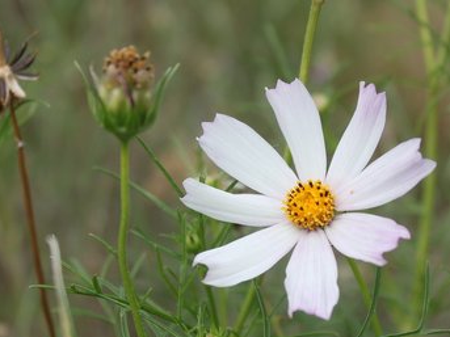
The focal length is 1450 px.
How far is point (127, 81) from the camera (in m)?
0.359
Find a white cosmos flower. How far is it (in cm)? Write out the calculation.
Pixel: (305, 197)
Edge pixels: (194, 260), (417, 139)
Apparent size = √((417 - 194)² + (260 - 139)²) = 254 px
True size ≈ 7.0 cm
Distance from the camera = focal length · true size / apparent size = 1450 · 7.0 / 254 = 40.0 cm
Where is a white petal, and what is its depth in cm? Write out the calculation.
Pixel: (248, 255)
Edge pixels: (204, 278), (302, 231)
Apparent size = √((302 - 204)² + (278 - 231)²) = 109 px
True size ≈ 2.9 cm
Distance from the camera = focal length · true size / apparent size = 1450 · 2.9 / 109 = 38.6 cm
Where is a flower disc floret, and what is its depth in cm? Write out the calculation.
Pixel: (310, 205)
Edge pixels: (285, 201), (335, 209)
Apparent size = √((335 - 285)² + (209 - 201)²) = 51 px
True size ≈ 1.4 cm
Distance from the camera = focal length · true size / apparent size = 1450 · 1.4 / 51 = 39.8 cm
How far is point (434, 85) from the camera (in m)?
0.528
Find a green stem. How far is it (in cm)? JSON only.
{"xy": [130, 287], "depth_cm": 37.3}
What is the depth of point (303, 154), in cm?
41.4
